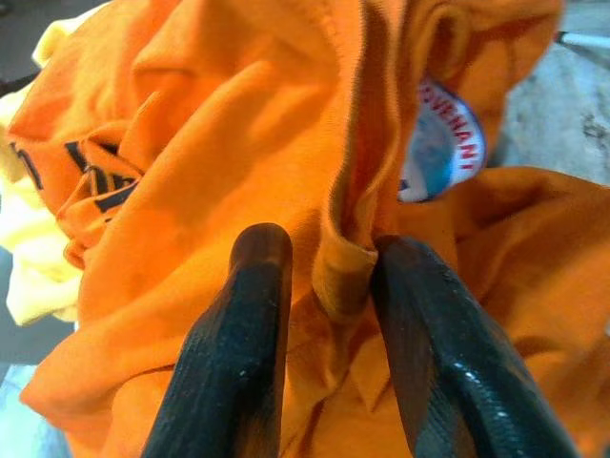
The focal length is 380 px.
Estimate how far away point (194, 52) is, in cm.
12.9
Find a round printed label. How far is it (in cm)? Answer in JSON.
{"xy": [445, 156], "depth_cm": 15.6}
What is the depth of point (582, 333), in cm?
13.8
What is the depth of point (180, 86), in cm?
14.0
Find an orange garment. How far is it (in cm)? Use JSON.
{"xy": [166, 159], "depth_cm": 12.9}
